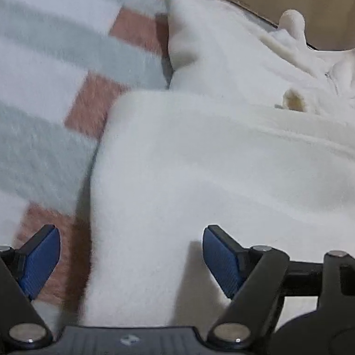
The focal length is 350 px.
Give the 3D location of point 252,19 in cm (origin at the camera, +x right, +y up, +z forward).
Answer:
(12.3, 24.0, 49.3)

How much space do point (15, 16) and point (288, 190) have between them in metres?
0.277

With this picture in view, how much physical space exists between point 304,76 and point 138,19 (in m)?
0.206

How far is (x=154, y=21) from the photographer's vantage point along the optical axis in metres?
0.363

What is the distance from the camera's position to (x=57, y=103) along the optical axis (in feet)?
0.790

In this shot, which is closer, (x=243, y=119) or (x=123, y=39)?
(x=243, y=119)

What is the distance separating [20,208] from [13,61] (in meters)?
0.130

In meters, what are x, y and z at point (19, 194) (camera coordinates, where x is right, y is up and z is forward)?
(-0.092, -0.011, 0.191)

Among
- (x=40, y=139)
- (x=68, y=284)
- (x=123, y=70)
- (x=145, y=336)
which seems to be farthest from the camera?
(x=123, y=70)

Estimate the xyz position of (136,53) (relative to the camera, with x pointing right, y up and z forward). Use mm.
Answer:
(-37, 118, 316)

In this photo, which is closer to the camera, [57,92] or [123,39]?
[57,92]

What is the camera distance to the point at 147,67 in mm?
311

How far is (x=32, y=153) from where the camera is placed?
210 millimetres

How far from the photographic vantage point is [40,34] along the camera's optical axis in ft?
0.896

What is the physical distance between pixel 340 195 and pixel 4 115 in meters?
0.258

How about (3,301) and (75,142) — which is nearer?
(3,301)

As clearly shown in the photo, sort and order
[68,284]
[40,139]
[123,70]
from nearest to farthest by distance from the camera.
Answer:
[68,284] < [40,139] < [123,70]

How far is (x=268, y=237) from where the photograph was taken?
0.209 m

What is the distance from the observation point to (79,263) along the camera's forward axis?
0.612 ft

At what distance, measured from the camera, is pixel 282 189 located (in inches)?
9.21

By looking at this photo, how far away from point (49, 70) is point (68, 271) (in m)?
0.162

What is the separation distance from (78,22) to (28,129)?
5.82 inches

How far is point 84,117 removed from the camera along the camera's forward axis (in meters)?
0.245
